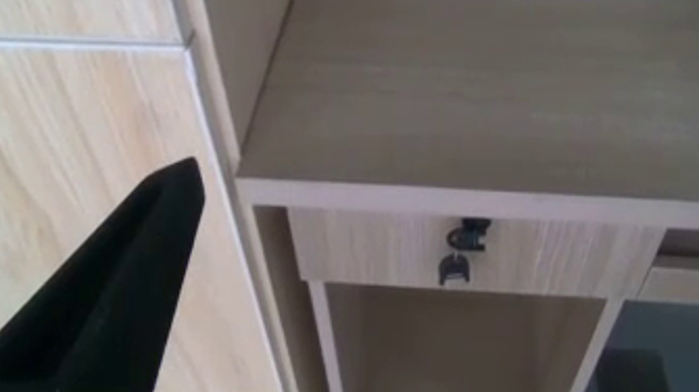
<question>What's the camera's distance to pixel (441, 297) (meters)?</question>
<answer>1.065</answer>
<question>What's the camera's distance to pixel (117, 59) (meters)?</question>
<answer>0.415</answer>
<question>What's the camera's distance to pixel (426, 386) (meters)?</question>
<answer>0.979</answer>
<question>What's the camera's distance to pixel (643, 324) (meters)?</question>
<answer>1.133</answer>
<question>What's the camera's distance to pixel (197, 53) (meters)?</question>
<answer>0.419</answer>
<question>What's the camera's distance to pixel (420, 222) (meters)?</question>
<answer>0.507</answer>
